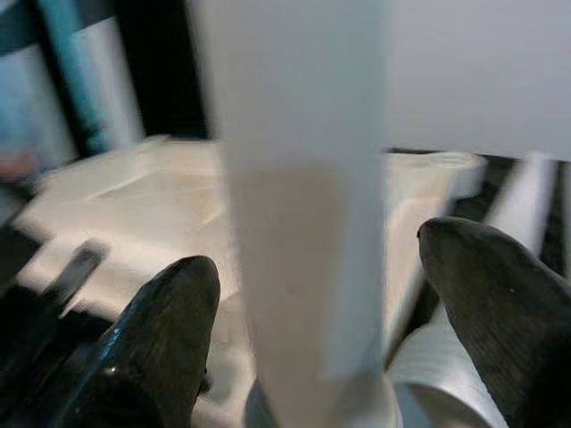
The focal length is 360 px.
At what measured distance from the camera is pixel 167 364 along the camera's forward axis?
0.07 metres

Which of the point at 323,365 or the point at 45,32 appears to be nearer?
the point at 323,365

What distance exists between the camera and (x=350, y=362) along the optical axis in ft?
0.31

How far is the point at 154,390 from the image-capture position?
6.0 centimetres

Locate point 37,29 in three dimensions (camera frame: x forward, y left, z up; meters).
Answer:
(0.773, 0.534, 0.387)

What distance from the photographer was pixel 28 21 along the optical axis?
77.2cm

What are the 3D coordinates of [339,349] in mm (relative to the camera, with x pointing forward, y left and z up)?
(92, -14, -36)

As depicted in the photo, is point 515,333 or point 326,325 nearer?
point 515,333

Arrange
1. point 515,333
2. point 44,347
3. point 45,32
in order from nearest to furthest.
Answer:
point 515,333 → point 44,347 → point 45,32

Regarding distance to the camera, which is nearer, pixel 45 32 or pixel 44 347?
pixel 44 347

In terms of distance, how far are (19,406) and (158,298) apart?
0.09m

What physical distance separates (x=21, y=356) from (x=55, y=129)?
85.4 cm

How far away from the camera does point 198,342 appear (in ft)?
0.25

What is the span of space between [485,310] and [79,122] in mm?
931

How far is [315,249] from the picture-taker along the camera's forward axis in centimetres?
8.2

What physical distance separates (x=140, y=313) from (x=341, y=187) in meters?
0.05

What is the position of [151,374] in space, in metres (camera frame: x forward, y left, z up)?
(0.061, 0.023, -0.028)

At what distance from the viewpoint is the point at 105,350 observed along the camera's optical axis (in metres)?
0.06

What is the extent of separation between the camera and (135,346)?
62 mm

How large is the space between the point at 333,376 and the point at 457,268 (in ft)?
0.14

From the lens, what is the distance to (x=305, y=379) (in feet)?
0.30

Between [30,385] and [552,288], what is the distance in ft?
0.51

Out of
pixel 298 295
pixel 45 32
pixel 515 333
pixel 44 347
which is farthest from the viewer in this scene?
pixel 45 32
